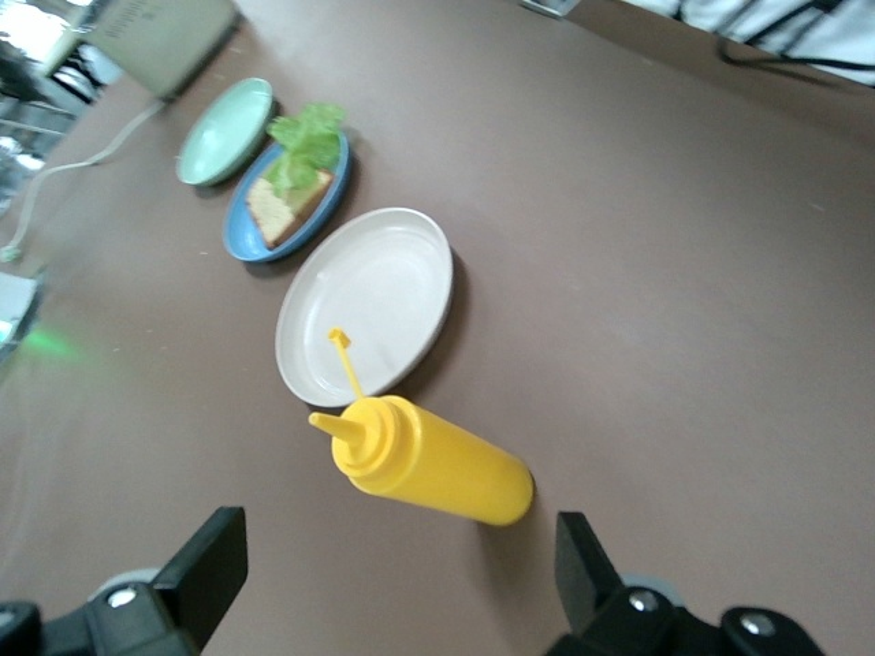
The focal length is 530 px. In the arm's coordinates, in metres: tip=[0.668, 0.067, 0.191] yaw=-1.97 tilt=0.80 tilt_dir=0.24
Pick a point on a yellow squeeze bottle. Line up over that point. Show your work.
Yellow squeeze bottle: pixel (397, 450)
Where the gripper would land: (592, 564)
Error right in the picture ≈ -0.040 m
Error up in the picture ≈ 0.041 m
Picture right, in the arm's axes = (cos(yaw), sin(yaw)) = (cos(-1.97), sin(-1.97)) = (-0.389, -0.921)
Picture up, in the arm's axes = (-sin(yaw), cos(yaw)) = (0.921, -0.389)
Move = error right × picture right + error up × picture up = -0.040 × (-0.389, -0.921) + 0.041 × (0.921, -0.389) = (0.053, 0.021) m
Target = tip + move = (0.668, 0.067) + (0.053, 0.021) = (0.721, 0.088) m
Distance to move = √(0.053² + 0.021²) = 0.057 m
Lined up before the move (within 0.02 m)? 0.057 ≥ 0.02, so no
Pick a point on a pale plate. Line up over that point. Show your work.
Pale plate: pixel (375, 280)
Where the gripper would land: (592, 564)
Error right in the picture ≈ -0.167 m
Error up in the picture ≈ 0.254 m
Picture right, in the arm's axes = (cos(yaw), sin(yaw)) = (cos(-1.97), sin(-1.97)) = (-0.389, -0.921)
Picture up, in the arm's axes = (-sin(yaw), cos(yaw)) = (0.921, -0.389)
Move = error right × picture right + error up × picture up = -0.167 × (-0.389, -0.921) + 0.254 × (0.921, -0.389) = (0.299, 0.055) m
Target = tip + move = (0.668, 0.067) + (0.299, 0.055) = (0.967, 0.122) m
Distance to move = √(0.299² + 0.055²) = 0.304 m
Lined up before the move (within 0.02 m)? 0.304 ≥ 0.02, so no
